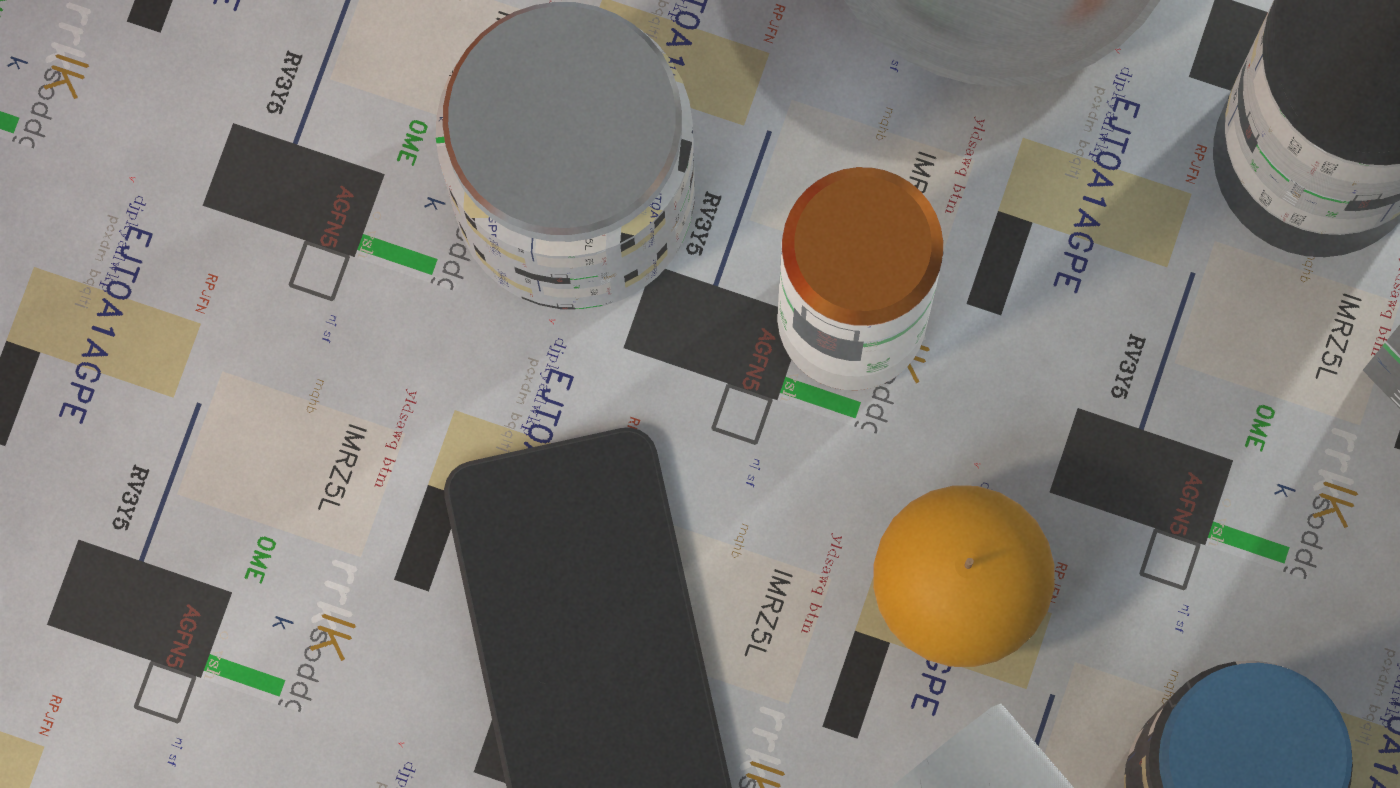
Operator: I'd like the distance from the camera to pixel <1296, 317>.
Robot: 5.2 ft or so.
Operator: I'd like the distance from the camera to the can at <858, 277>.
Robot: 4.7 ft or so.
Operator: I'd like the distance from the camera to the jar at <568, 155>.
Robot: 4.8 ft or so.
Operator: I'd like the distance from the camera to pixel <1187, 414>.
Robot: 5.2 ft or so.
Operator: I'd like the distance from the camera to pixel <403, 193>.
Robot: 5.2 ft or so.
Operator: I'd like the distance from the camera to pixel <236, 353>.
Robot: 5.2 ft or so.
Operator: Give the depth of pixel <643, 512> relative to the camera.
Robot: The depth is 5.1 ft.
